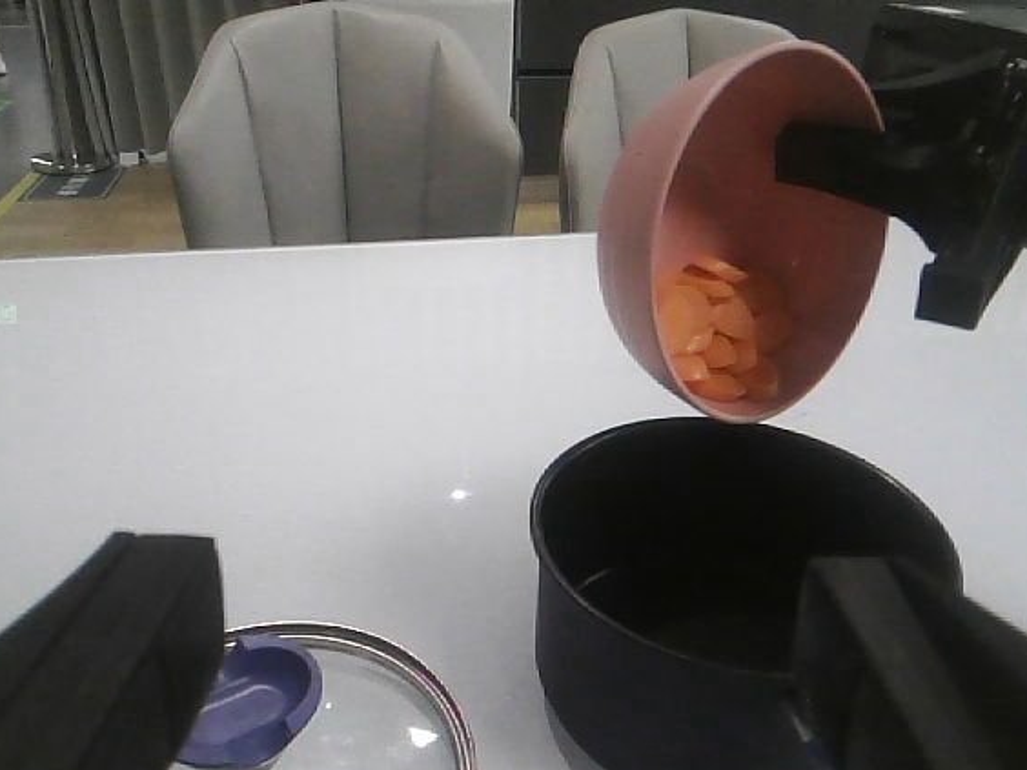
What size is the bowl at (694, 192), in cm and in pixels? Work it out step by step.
Actual size ≈ 12.6 cm
Opposite edges: (672, 390), (824, 47)
Apparent size = sqrt((824 - 672)^2 + (390 - 47)^2) = 375 px
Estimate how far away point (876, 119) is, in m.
0.319
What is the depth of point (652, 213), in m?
0.275
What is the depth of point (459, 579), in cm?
46.5
